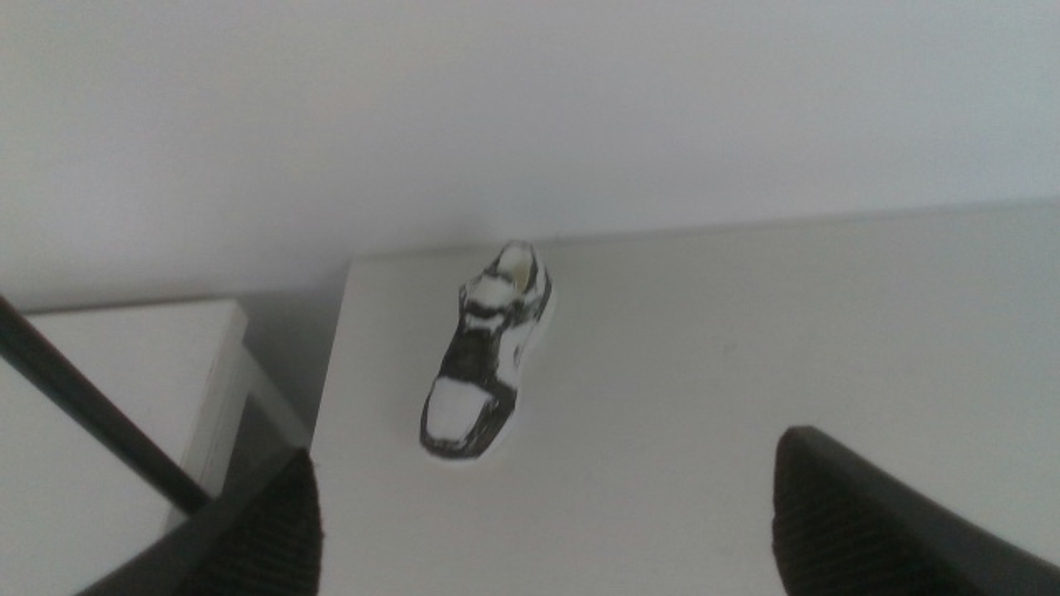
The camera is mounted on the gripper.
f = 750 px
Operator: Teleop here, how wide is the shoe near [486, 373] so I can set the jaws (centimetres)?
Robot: 4.8 centimetres
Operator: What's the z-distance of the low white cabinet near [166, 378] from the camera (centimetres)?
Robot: 58.3 centimetres
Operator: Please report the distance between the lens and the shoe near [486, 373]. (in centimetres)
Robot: 47.9 centimetres
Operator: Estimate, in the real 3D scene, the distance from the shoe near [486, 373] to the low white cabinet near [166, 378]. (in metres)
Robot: 0.274 metres
